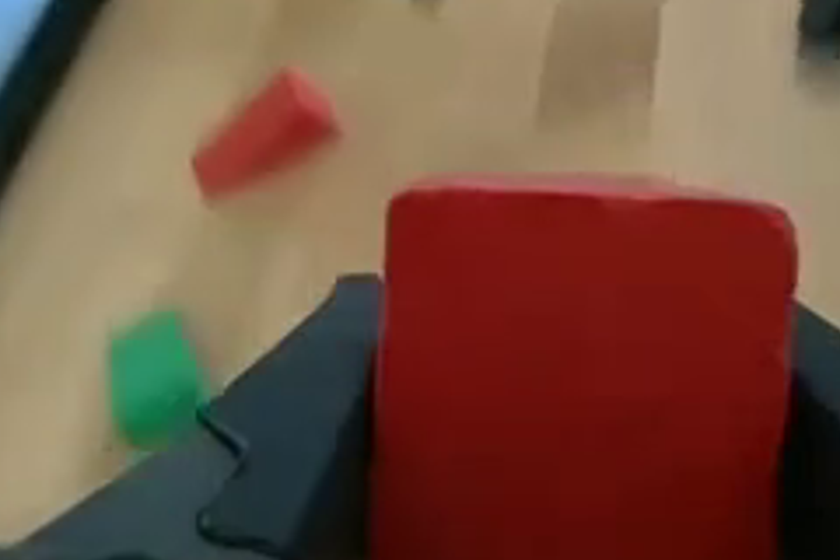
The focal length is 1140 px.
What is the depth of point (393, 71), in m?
0.517
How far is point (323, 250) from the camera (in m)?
0.456
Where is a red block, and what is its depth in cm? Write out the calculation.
Position in the image: (586, 390)
Opposite edges: (377, 379), (789, 406)
Size in pixels = √((789 − 377)² + (406 − 379)²) = 413 px
Real size ≈ 3.0 cm
Distance from the camera = focal length × real size ÷ size in pixels = 1140 × 3.0 ÷ 413 = 8.3 cm
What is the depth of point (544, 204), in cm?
8.2
